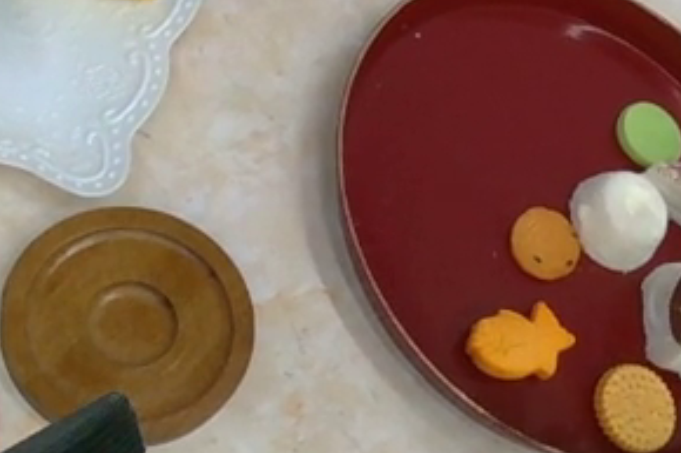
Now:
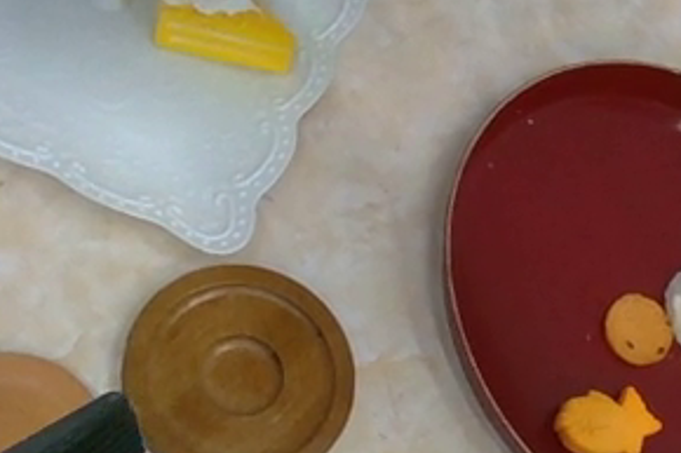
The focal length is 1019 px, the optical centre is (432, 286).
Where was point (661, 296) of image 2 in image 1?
[565, 208]
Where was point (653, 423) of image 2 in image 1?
[567, 337]
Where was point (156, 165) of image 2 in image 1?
[16, 106]
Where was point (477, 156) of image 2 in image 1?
[365, 75]
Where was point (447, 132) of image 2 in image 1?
[331, 52]
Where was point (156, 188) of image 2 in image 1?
[18, 131]
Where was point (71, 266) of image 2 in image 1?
out of view
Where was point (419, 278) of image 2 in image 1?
[313, 207]
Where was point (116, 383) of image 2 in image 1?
out of view
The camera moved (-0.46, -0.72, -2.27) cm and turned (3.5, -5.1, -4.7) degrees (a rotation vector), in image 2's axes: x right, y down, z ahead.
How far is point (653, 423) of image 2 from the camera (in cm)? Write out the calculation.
In image 1: (567, 337)
Lens distortion: small
Corrected for the turn = (567, 337) rotated by (-3.5, 5.1, 4.7) degrees = (654, 416)
Disparity in y = 416 - 423 = -7 px, too small to triangulate
Depth ~ 54.7 cm
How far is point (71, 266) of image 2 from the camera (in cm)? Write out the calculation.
In image 1: out of view, so can't triangulate
Depth ~ 47.9 cm
